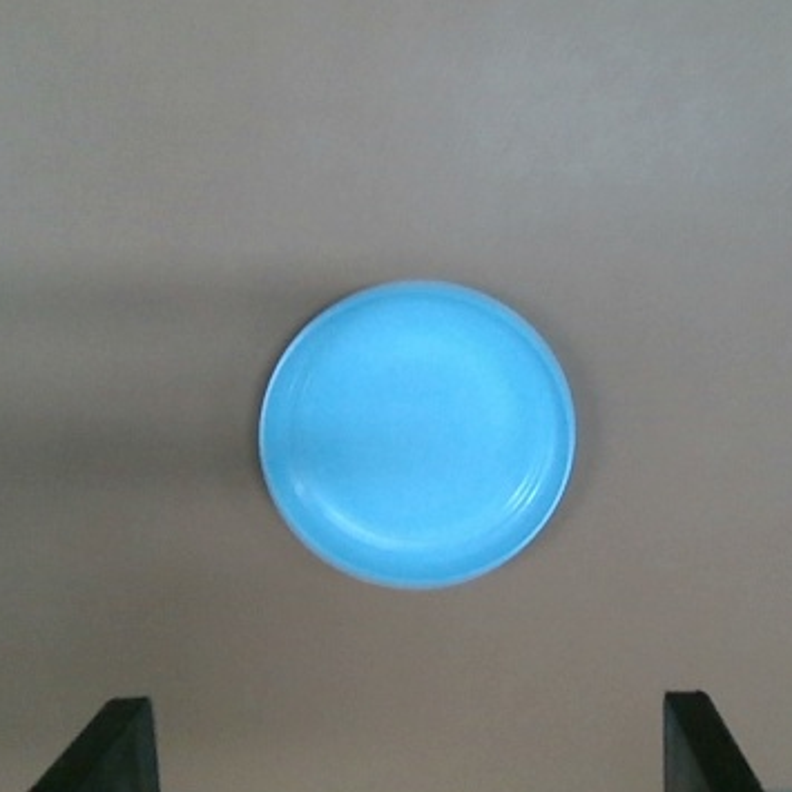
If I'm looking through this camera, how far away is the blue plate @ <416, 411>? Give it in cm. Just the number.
55.9

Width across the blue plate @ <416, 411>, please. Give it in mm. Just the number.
198

